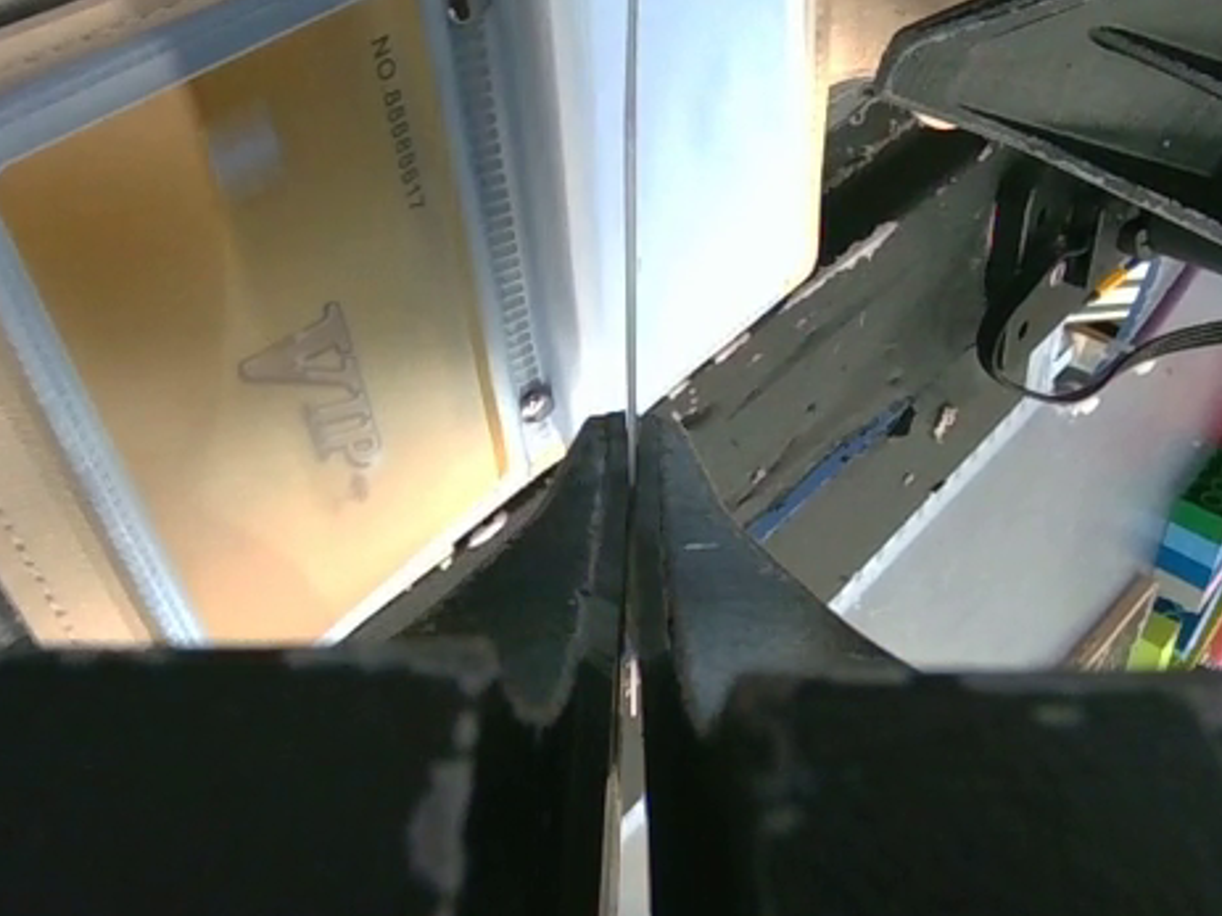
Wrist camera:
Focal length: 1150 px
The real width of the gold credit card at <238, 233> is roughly 5.5 centimetres.
